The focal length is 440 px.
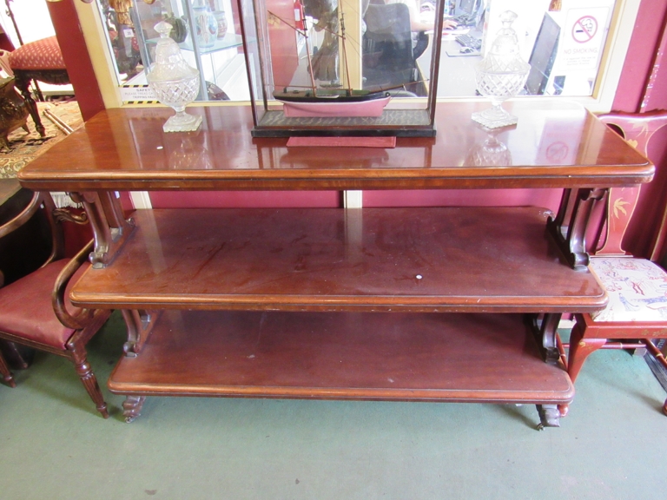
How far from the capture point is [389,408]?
1.79 metres

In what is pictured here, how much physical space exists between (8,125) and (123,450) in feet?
5.53

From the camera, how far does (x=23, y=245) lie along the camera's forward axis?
2.09 metres

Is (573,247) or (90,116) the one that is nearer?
(573,247)

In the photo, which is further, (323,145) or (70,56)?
(70,56)

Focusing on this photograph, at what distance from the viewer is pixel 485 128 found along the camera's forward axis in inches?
52.8

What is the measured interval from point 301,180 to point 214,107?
0.68m

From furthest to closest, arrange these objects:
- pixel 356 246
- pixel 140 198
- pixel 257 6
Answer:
pixel 140 198 > pixel 356 246 > pixel 257 6

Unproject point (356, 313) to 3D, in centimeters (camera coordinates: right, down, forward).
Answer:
(9, 26, 182)

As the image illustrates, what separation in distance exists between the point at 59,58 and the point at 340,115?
5.35ft

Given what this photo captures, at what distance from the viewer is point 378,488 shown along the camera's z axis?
5.02ft

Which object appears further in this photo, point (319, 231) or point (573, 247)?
point (319, 231)

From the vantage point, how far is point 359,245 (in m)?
1.52

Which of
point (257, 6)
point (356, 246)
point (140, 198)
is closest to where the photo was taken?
point (257, 6)

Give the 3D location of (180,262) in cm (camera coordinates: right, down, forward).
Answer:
(-51, 4, 146)

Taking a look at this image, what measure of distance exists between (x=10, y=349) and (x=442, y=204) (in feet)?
6.51

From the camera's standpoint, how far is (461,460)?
1.60 metres

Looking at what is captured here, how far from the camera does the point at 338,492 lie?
1.52 m

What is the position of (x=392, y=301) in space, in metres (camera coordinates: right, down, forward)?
(0.17, 0.15, 1.28)

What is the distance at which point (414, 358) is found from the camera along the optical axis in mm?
1625

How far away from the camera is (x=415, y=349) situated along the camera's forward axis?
1.65 metres

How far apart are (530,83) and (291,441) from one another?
5.22ft

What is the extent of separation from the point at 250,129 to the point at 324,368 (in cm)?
87
